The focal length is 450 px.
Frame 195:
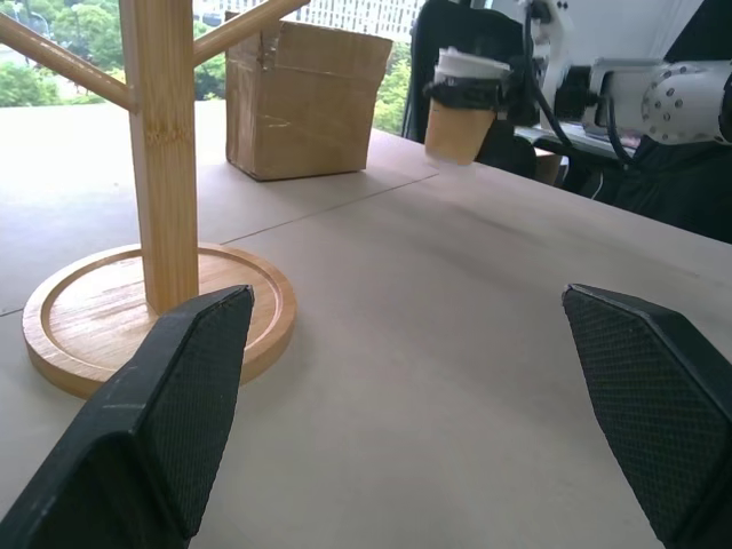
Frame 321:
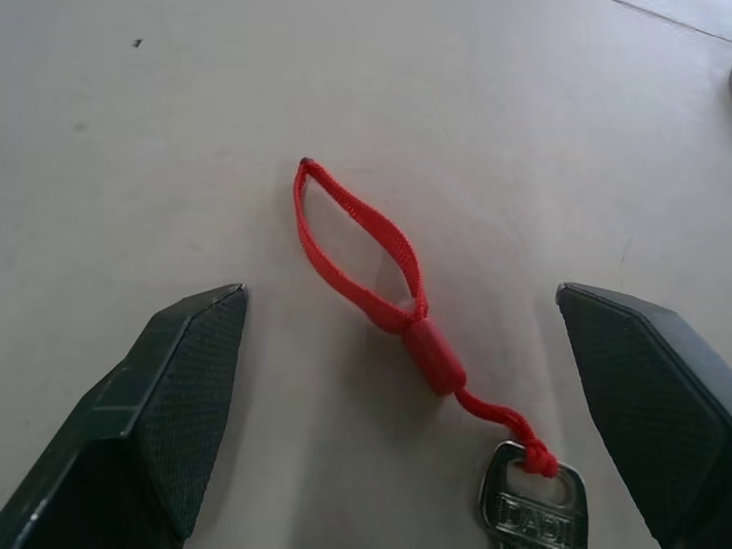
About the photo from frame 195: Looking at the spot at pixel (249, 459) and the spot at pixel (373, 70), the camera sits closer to the spot at pixel (249, 459).
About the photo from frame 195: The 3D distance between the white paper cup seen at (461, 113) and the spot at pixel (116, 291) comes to 31.1cm.
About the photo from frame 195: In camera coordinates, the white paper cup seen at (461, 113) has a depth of 39.8cm.
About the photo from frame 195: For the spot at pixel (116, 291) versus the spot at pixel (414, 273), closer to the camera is the spot at pixel (116, 291).
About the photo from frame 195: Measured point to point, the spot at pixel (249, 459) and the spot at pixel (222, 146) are 45.5cm apart.
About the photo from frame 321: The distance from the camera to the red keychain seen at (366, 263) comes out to 11.1cm.
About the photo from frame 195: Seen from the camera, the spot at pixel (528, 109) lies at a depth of 37.9cm.
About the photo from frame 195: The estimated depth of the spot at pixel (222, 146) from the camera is 53.9cm.
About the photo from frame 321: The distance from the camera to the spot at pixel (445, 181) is 13.3cm.
